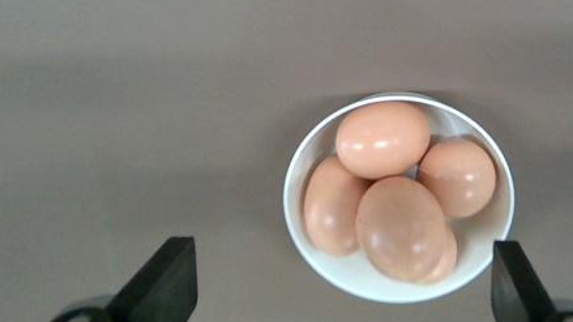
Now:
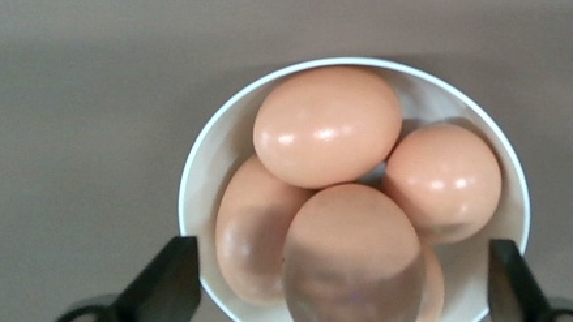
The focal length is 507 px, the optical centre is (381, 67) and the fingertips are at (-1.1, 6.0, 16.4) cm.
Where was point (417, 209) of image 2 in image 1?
[440, 194]
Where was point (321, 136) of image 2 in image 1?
[379, 146]
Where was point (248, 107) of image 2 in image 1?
[328, 126]
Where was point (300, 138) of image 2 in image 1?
[367, 147]
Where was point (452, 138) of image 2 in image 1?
[463, 149]
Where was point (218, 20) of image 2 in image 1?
[305, 64]
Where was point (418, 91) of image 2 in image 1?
[441, 117]
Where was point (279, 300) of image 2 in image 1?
[351, 252]
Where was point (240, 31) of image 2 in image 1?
[320, 73]
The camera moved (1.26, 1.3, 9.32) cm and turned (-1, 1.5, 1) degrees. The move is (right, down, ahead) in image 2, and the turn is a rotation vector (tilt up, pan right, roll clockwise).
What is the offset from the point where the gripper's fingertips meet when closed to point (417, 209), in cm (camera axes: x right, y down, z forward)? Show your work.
Same point in image 1: (440, 194)
Lens distortion: small
Corrected for the turn = (440, 194) rotated by (1, -1.5, -1) degrees = (428, 183)
Shift in y = 183 - 209 = -26 px
Pixels from centre = 183 - 67 = 116 px
Depth = (focal length * move down - pixels from centre * move ahead) / shift = (507 * 1.3 - 116 * 9.32) / (-26) = (659.1 - 1081.12) / (-26) = -422.02 / (-26) = 16.2 cm
Right of the camera = (x - centre x) * depth / focal length = (417 - 381) * 16.2 / 507 = 1.2 cm
Down from the camera = (y - centre y) * depth / focal length = (209 - 67) * 16.2 / 507 = 4.5 cm
Offset = (right, down, depth) - fingertips = (1.2, 4.5, 16.2) - (-1.1, 6.0, 16.4) = (2.3, -1.5, -0.2) cm
Between the fingers? maybe
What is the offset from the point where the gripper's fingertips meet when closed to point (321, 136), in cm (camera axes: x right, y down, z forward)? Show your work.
Same point in image 1: (379, 146)
Lens distortion: small
Corrected for the turn = (379, 146) rotated by (1, -1.5, -1) degrees = (367, 137)
Shift in x = 367 - 321 = 46 px
Pixels from centre = 367 - 381 = -14 px
Depth = (focal length * move right - pixels from centre * move ahead) / shift = (507 * 1.26 - (-14) * 9.32) / 46 = (638.82 - (-130.48)) / 46 = 769.3 / 46 = 16.7 cm
Right of the camera = (x - centre x) * depth / focal length = (321 - 381) * 16.7 / 507 = -2.0 cm
Down from the camera = (y - centre y) * depth / focal length = (136 - 67) * 16.7 / 507 = 2.3 cm
Offset = (right, down, depth) - fingertips = (-2.0, 2.3, 16.7) - (-1.1, 6.0, 16.4) = (-0.9, -3.7, 0.3) cm
Between the fingers? no
